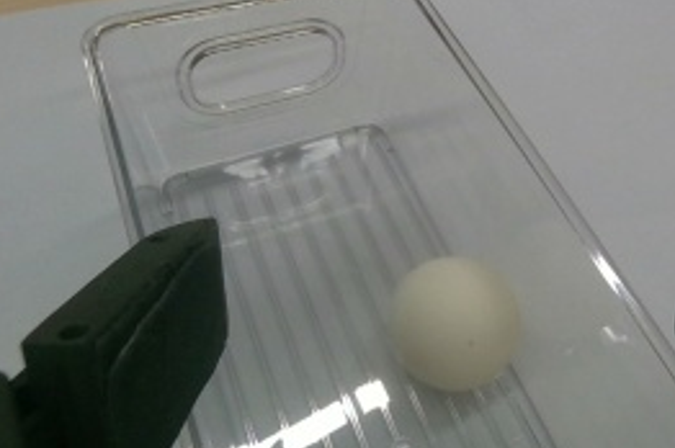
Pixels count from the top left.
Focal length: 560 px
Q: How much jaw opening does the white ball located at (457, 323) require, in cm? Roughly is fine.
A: 4 centimetres or so.
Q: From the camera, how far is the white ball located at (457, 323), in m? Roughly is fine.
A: I'd say 0.16 metres.
